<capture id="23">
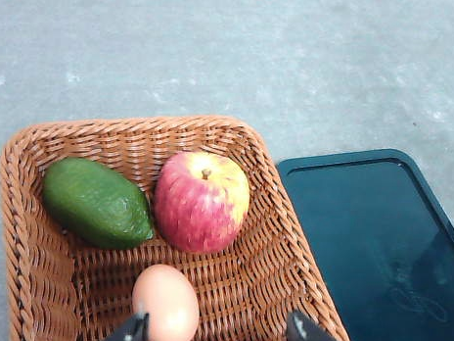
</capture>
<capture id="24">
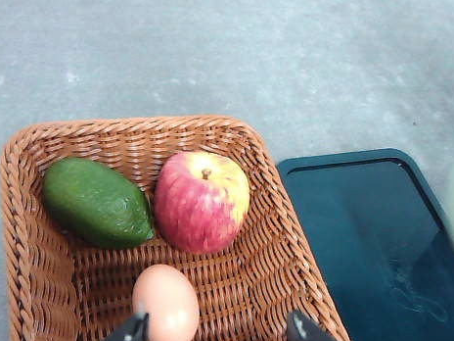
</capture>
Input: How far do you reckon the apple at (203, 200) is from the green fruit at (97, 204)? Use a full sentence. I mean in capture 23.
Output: Measured point to point, the apple at (203, 200) and the green fruit at (97, 204) are 72 millimetres apart.
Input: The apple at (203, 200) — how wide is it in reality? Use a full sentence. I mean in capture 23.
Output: The breadth of the apple at (203, 200) is about 68 millimetres.
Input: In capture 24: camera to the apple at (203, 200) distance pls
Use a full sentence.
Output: From where the picture was taken, the apple at (203, 200) is about 300 millimetres away.
